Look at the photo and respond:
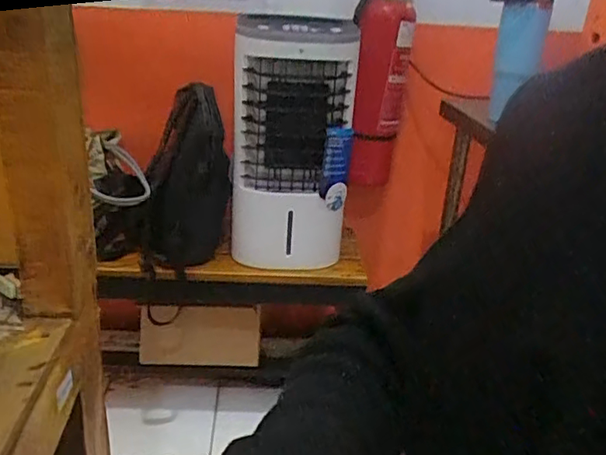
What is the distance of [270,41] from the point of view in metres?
1.10

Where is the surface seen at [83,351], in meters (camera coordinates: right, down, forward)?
(-0.174, 0.098, 0.446)

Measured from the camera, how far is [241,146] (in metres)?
1.15

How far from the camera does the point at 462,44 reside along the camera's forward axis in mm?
1404

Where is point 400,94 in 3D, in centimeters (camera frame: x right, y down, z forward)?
(23.7, -32.3, 137.4)

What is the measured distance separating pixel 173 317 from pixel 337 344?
514mm

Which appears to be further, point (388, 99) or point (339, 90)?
point (388, 99)

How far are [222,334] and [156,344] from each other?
16.0 cm

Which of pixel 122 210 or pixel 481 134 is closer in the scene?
pixel 122 210

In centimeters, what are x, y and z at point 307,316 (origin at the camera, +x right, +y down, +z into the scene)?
(1.1, 23.2, 147.9)

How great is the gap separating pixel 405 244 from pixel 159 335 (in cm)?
68.1

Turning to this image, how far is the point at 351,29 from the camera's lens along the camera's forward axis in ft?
4.16

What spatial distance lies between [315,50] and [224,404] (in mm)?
940

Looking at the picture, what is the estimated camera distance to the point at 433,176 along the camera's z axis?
1.41 m

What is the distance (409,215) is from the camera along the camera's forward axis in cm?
147.1

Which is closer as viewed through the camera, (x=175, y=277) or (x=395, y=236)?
(x=175, y=277)

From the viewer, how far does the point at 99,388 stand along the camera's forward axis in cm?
49.3

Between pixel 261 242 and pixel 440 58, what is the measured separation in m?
0.61

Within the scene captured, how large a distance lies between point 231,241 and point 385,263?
47.8cm

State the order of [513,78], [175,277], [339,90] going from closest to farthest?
1. [513,78]
2. [339,90]
3. [175,277]

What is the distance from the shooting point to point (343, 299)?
152.3 cm

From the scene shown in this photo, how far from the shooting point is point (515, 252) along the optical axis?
4.884ft

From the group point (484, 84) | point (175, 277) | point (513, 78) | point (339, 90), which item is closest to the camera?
point (513, 78)
